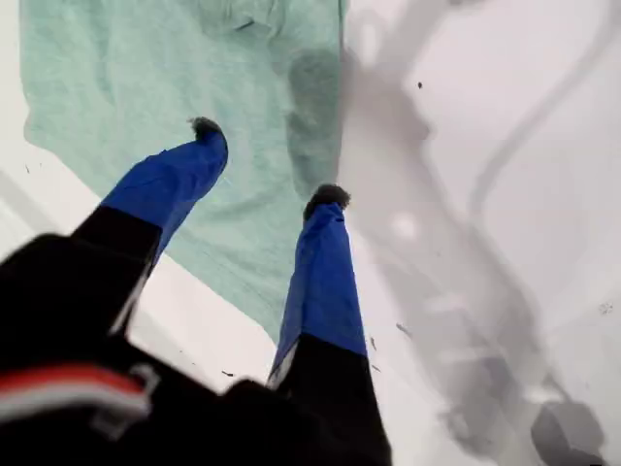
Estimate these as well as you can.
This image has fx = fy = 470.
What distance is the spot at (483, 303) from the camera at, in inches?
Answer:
9.5in
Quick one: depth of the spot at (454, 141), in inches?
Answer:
8.4in
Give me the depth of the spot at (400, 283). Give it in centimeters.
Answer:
25.8cm
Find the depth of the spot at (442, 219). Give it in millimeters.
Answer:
234mm
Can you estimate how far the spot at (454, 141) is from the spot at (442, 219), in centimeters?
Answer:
4.0cm
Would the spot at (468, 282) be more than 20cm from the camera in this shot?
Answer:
Yes
